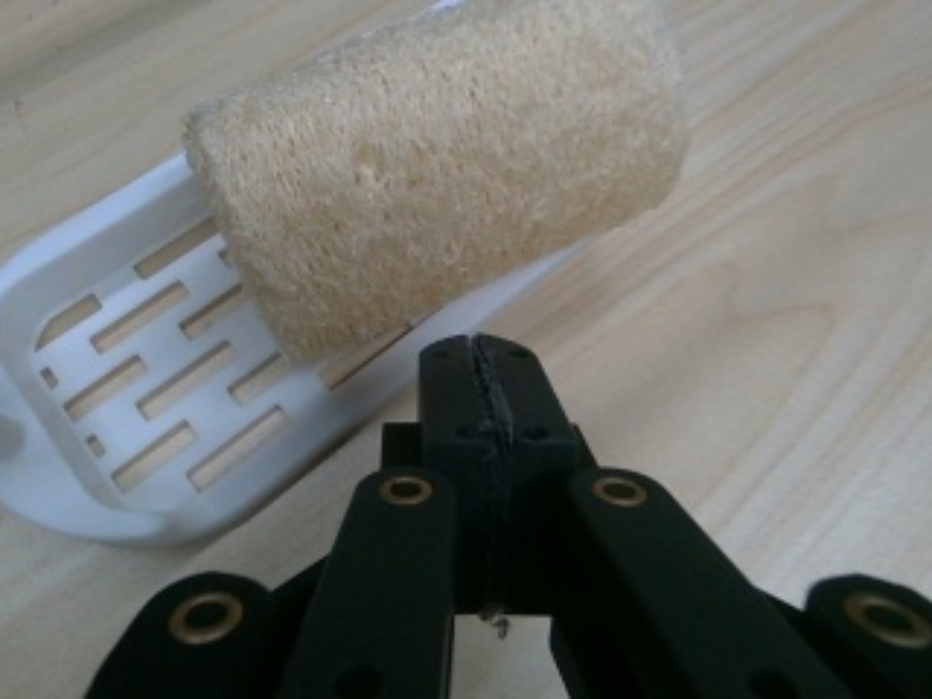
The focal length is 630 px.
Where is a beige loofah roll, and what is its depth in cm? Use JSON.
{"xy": [470, 138], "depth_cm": 9.5}
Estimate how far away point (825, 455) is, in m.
0.13
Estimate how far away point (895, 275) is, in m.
0.15
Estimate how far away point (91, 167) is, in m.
0.15
